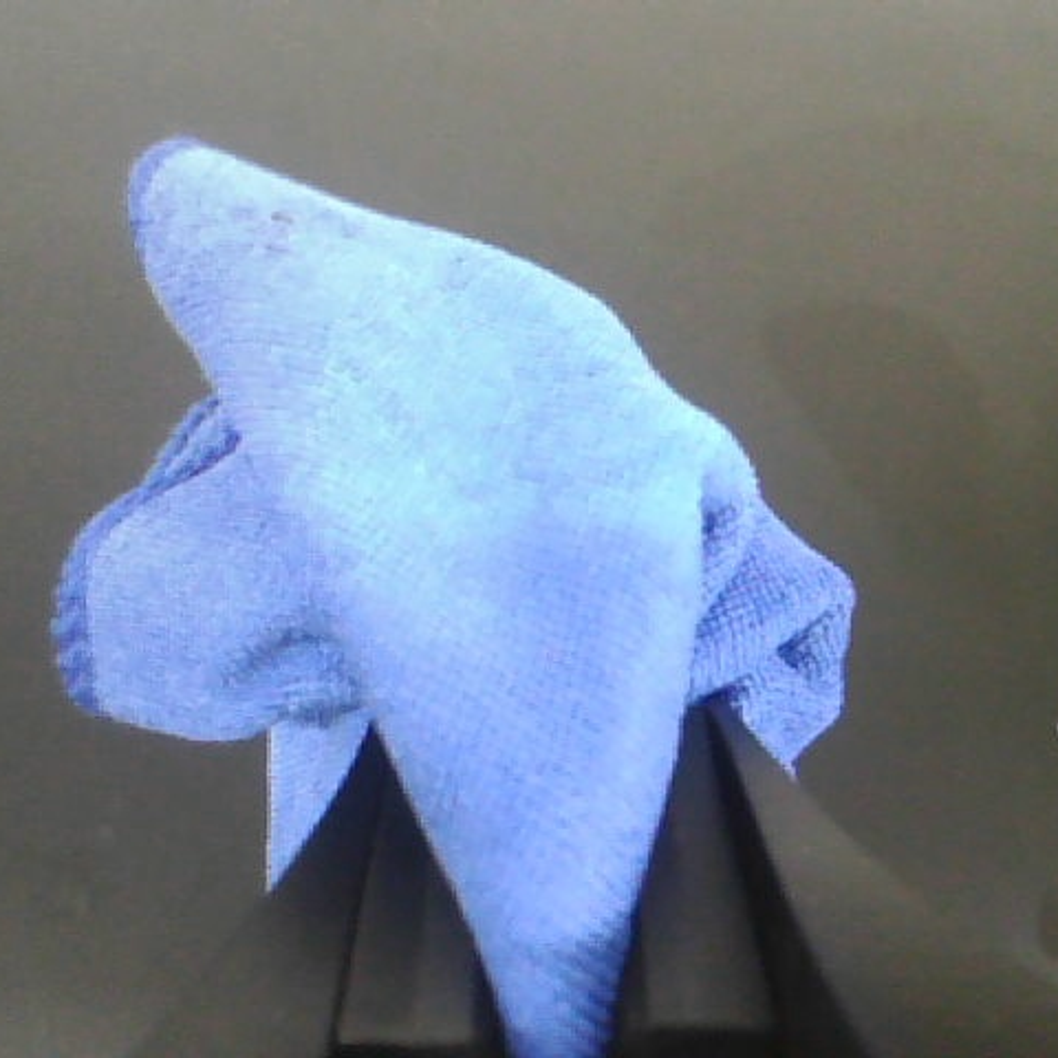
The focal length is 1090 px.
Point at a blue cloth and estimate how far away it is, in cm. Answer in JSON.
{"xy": [444, 549], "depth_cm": 10.5}
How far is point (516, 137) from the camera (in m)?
0.52
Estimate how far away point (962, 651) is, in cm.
38.8
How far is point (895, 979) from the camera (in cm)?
6.8
